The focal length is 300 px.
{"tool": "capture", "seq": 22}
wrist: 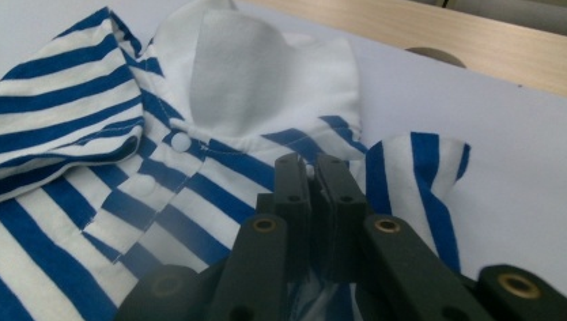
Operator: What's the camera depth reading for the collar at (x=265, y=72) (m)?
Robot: 0.126 m.
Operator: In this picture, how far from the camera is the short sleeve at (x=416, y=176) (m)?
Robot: 0.091 m.
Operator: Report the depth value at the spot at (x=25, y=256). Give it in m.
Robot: 0.110 m.
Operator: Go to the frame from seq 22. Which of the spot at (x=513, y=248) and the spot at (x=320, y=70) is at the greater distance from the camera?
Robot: The spot at (x=320, y=70).
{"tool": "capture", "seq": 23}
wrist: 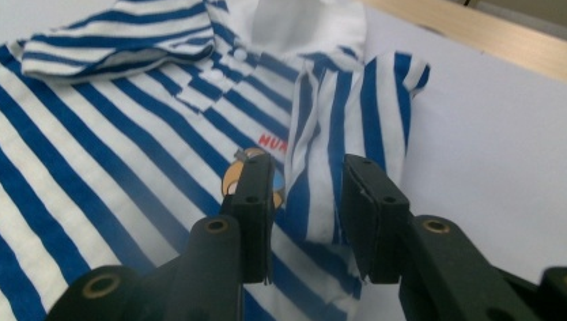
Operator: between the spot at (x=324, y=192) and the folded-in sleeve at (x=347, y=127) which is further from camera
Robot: The folded-in sleeve at (x=347, y=127).
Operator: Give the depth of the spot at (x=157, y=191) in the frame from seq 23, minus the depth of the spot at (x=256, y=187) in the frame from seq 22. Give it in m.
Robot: 0.022 m.
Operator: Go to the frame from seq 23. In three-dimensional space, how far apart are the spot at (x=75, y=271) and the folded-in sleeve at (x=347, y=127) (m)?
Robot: 0.139 m.
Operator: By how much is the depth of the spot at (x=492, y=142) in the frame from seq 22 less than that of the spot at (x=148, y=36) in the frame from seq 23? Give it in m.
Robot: 0.068 m.
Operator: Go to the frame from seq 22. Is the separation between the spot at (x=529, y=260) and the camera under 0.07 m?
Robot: No.
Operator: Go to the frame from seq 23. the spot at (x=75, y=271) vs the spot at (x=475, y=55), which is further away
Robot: The spot at (x=475, y=55).
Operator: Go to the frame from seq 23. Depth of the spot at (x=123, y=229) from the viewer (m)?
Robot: 0.131 m.
